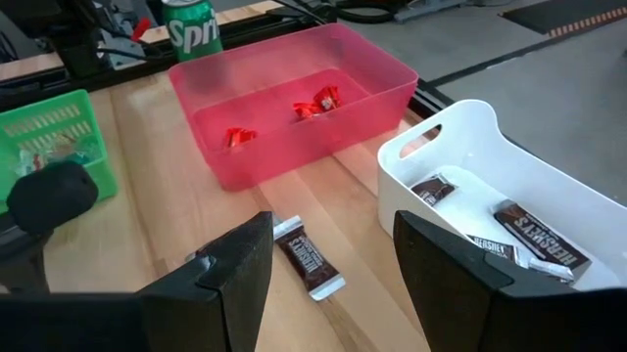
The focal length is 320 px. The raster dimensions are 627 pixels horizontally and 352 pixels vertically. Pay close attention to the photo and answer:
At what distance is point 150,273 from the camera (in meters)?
0.278

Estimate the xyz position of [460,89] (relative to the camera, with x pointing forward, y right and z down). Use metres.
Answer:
(1.905, 0.900, -0.507)

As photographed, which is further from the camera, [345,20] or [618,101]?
[345,20]

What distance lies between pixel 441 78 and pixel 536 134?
0.637m

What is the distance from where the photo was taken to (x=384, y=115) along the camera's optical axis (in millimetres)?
364

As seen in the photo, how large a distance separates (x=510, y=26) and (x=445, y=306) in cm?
304.9

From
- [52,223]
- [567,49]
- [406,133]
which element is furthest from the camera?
[567,49]

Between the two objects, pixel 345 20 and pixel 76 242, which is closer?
pixel 76 242

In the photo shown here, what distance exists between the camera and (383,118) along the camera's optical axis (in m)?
0.368

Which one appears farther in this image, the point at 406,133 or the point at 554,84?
the point at 554,84

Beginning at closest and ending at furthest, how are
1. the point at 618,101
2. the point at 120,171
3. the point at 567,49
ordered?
the point at 120,171 < the point at 618,101 < the point at 567,49

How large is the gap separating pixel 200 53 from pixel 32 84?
262 millimetres

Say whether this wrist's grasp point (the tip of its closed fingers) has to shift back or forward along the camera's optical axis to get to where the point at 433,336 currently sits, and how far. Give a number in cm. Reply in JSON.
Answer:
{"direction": "back", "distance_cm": 2.7}

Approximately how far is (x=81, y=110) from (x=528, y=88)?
224.1 cm

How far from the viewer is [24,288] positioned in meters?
0.214

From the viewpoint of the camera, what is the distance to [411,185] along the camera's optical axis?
1.067 feet

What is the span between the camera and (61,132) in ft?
1.267

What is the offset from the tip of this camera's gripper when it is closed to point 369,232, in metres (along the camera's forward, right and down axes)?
(0.189, 0.044, 0.036)

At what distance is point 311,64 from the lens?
482 mm

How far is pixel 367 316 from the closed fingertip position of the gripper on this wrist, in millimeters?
170

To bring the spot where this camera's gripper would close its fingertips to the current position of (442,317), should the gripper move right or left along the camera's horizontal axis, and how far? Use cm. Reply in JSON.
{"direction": "right", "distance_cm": 2.2}

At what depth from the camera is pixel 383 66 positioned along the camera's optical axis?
40.5 centimetres

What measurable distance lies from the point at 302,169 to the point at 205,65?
19.2 centimetres

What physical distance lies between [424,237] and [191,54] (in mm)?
424

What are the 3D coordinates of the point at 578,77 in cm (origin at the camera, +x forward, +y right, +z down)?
(195.5, 166.1, -59.7)

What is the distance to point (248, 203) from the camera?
326mm

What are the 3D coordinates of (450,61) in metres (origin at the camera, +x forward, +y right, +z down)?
(2.126, 0.932, -0.757)
